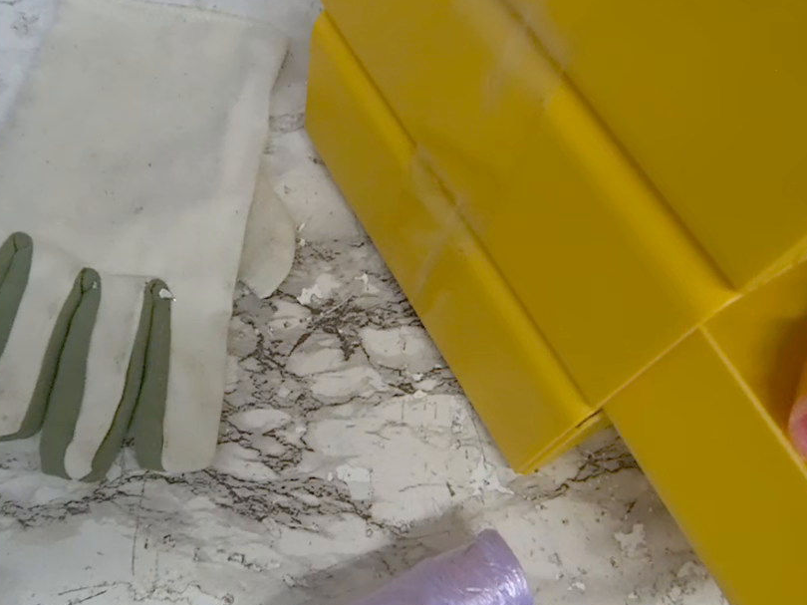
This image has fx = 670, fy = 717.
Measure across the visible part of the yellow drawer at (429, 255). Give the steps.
Physical span ≈ 19.5 cm
Edges: (309, 79), (562, 449)
Apparent span = √((562 - 309)² + (449 - 79)²) = 448 px
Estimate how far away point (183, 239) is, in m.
0.321
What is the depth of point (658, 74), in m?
0.158
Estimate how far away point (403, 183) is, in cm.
27.9
